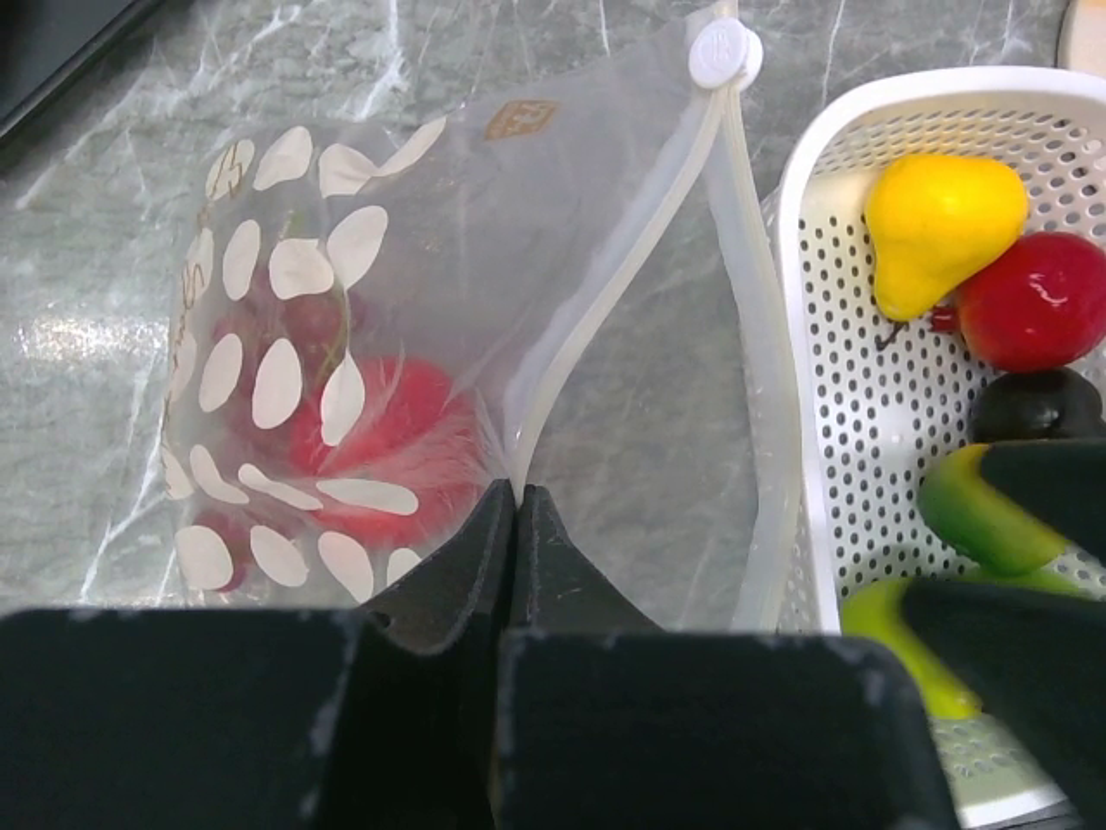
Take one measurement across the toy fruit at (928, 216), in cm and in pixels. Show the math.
Real span ≈ 7.2 cm
Edges: (890, 165), (972, 274)
Apparent span = √((972 - 890)² + (274 - 165)²) = 136 px
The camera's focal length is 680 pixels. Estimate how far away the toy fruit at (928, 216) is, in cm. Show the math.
Depth = focal length · real span / apparent span = 680 · 7.2 / 136 = 36.0 cm
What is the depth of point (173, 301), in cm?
30.7
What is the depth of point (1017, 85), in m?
0.319
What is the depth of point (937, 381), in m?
0.412
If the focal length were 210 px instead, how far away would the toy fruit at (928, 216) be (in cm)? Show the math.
Depth = focal length · real span / apparent span = 210 · 7.2 / 136 = 11.1 cm
